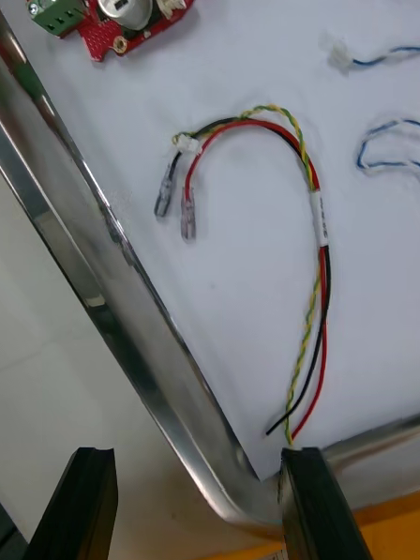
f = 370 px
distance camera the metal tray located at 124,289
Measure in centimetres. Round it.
16 centimetres

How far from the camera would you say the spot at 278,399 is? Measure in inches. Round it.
7 inches

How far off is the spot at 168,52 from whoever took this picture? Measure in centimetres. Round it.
15 centimetres

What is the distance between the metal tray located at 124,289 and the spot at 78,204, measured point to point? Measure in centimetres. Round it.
4 centimetres

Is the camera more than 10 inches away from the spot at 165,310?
nope

